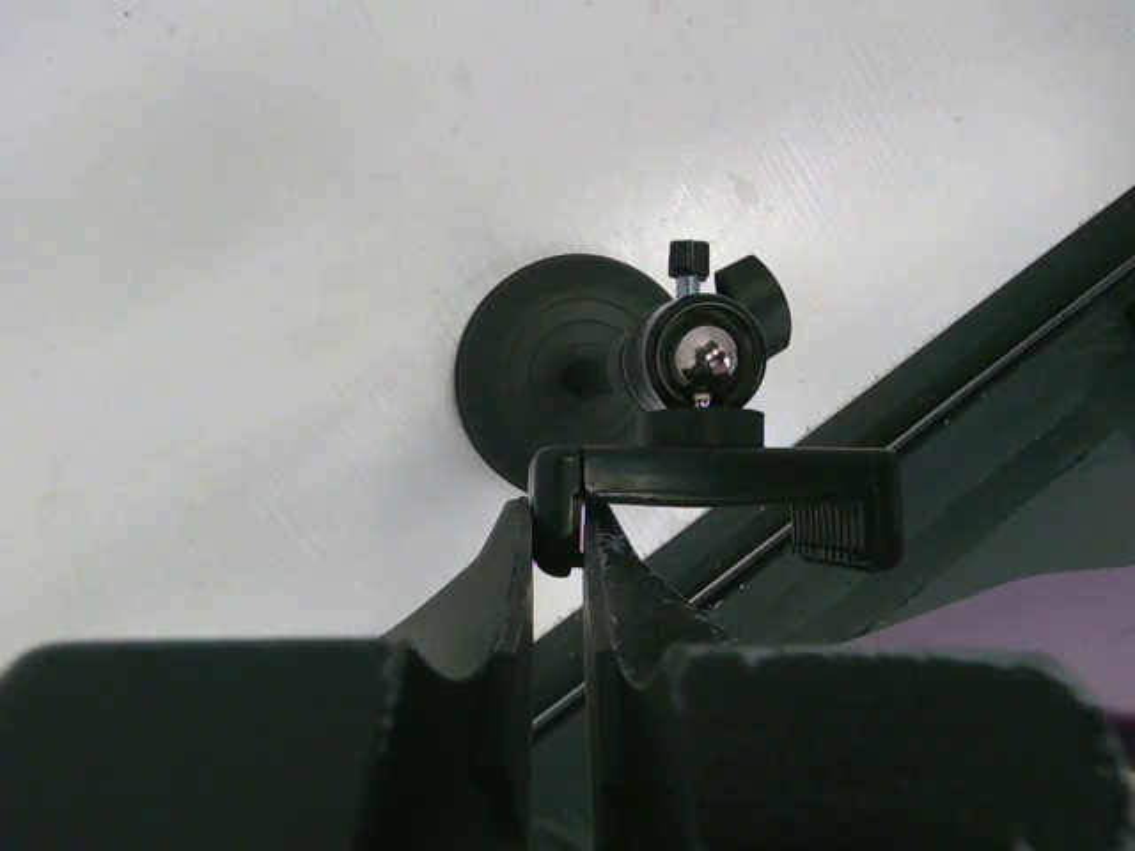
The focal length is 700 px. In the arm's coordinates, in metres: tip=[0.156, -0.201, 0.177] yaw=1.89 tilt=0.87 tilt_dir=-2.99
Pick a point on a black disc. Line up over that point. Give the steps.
Black disc: at (557, 314)
Where the gripper would land: (500, 463)
Gap right in the image: about 0.025 m
Gap up in the image: about 0.064 m
Image right, in the arm's axes = (cos(yaw), sin(yaw)) = (cos(1.89), sin(1.89)) = (-0.314, 0.949)
Image up, in the arm's axes = (-sin(yaw), cos(yaw)) = (-0.949, -0.314)
Move = gap right * image right + gap up * image up = 0.025 * (-0.314, 0.949) + 0.064 * (-0.949, -0.314) = (-0.069, 0.004) m
New position = tip + move = (0.156, -0.201) + (-0.069, 0.004) = (0.087, -0.197) m
Length of the move = sqrt((-0.069)^2 + 0.004^2) = 0.069 m
Already lined up (within 0.02 m)? 0.069 >= 0.02, so no
